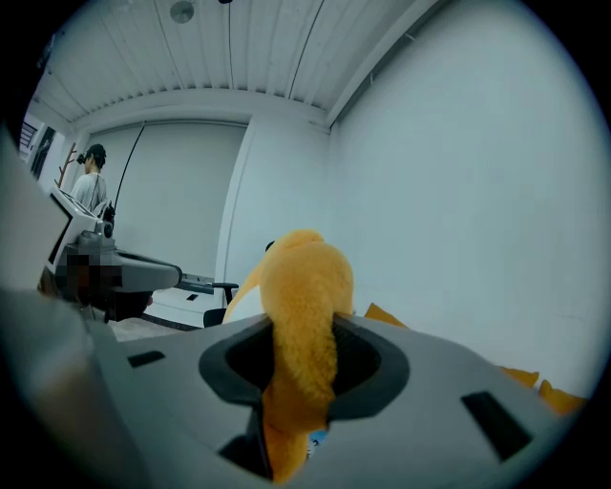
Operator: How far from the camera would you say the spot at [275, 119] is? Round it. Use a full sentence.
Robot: The spot at [275, 119] sits 1.4 metres from the camera.
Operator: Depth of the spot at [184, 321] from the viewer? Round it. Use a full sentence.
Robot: In this image, the depth of the spot at [184, 321] is roughly 1.1 metres.
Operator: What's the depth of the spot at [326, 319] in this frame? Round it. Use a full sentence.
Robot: The depth of the spot at [326, 319] is 0.1 metres.
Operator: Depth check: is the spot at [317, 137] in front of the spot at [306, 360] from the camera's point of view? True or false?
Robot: False.
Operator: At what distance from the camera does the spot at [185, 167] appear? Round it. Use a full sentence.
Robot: The photo places the spot at [185, 167] at a depth of 1.3 metres.
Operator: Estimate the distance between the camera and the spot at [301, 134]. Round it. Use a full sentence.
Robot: Measured from the camera, the spot at [301, 134] is 1.5 metres away.
